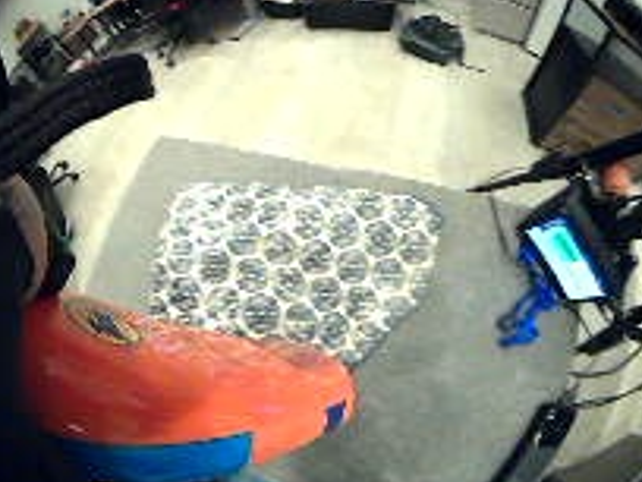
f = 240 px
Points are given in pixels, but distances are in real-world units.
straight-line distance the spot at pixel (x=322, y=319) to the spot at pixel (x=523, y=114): 131 cm
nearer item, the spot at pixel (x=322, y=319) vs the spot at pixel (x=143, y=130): The spot at pixel (x=322, y=319)
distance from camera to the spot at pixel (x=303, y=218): 27 cm
